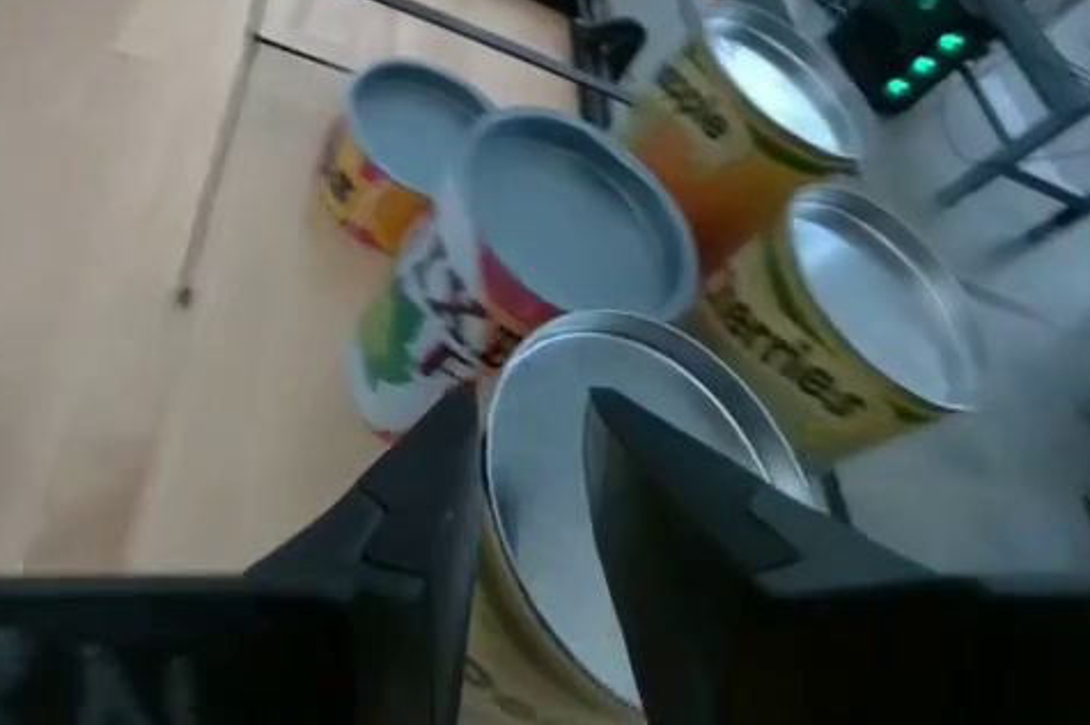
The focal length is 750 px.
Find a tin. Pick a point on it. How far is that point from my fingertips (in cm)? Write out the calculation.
Where the fingertips would meet: at (534, 437), depth ≈ 10.9 cm
Tin: at (834, 315), depth ≈ 17.5 cm
Ahead = object depth − fingertip depth = 17.5 − 10.9 = 6.6 cm
Right of the fingertips ≈ 7.7 cm
Down from the fingertips ≈ -1.7 cm
Straight-line distance = √(ahead² + right² + down²) = √(6.6² + 7.7² + (-1.7)²) = 10.3 cm
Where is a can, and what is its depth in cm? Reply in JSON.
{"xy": [414, 108], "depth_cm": 25.6}
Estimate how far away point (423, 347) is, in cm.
18.5
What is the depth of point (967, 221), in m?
3.048
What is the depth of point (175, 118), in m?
0.431
